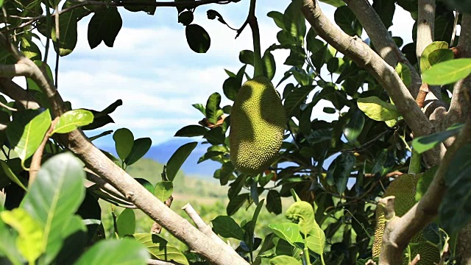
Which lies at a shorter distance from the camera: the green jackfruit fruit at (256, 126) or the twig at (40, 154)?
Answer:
twig
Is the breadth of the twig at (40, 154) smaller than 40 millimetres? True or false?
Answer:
true
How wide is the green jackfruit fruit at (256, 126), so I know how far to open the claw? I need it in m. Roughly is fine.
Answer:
0.18
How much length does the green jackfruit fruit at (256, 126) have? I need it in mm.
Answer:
333
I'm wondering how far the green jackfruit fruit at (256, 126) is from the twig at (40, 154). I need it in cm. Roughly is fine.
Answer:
132
